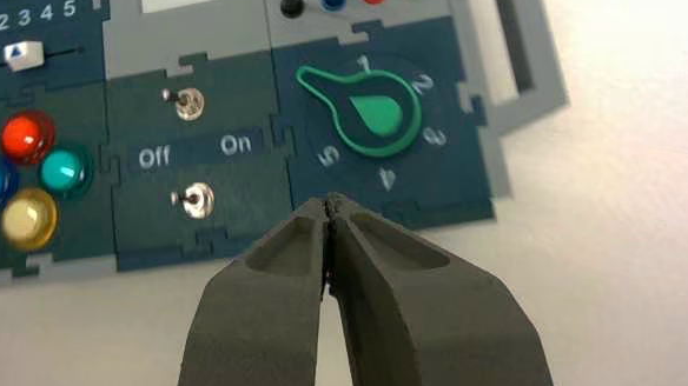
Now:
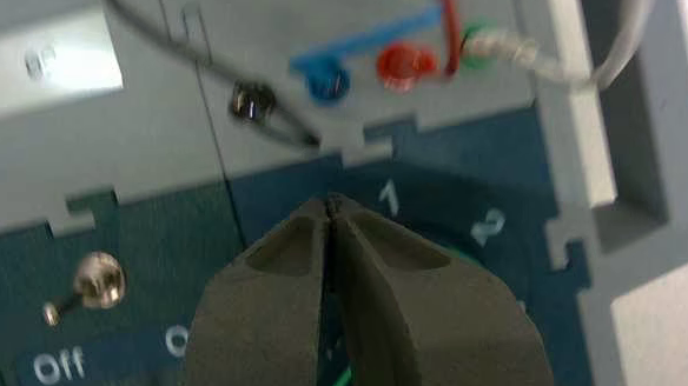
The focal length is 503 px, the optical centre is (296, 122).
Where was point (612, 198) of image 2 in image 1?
[514, 93]
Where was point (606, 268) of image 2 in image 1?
[496, 115]
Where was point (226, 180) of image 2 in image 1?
[271, 50]
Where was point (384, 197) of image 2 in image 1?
[360, 62]
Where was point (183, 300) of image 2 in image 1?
[235, 120]
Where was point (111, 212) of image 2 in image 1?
[203, 66]
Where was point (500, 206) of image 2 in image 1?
[429, 72]
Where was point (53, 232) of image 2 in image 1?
[167, 75]
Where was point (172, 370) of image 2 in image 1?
[222, 164]
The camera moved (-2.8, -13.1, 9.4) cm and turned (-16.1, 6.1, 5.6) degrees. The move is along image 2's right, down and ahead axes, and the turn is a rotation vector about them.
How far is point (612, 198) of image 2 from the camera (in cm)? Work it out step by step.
Same point in image 1: (514, 93)
Lens distortion: small
Corrected for the turn = (514, 93) rotated by (16.1, -6.1, -5.6) degrees = (453, -70)
Parallax in y = -70 - 198 = -268 px
Pixels from centre = -70 - 122 = -192 px
Depth = (focal length * move down - pixels from centre * move ahead) / parallax = (503 * (-13.1) - (-192) * 9.4) / (-268) = (-6589.3 - (-1804.8)) / (-268) = -4784.5 / (-268) = 17.9 cm
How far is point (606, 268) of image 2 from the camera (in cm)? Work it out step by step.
Same point in image 1: (496, 115)
Lens distortion: small
Corrected for the turn = (496, 115) rotated by (16.1, -6.1, -5.6) degrees = (436, -45)
Parallax in y = -45 - 268 = -313 px
Pixels from centre = -45 - 122 = -167 px
Depth = (focal length * move down - pixels from centre * move ahead) / parallax = (503 * (-13.1) - (-167) * 9.4) / (-313) = (-6589.3 - (-1569.8)) / (-313) = -5019.5 / (-313) = 16.0 cm
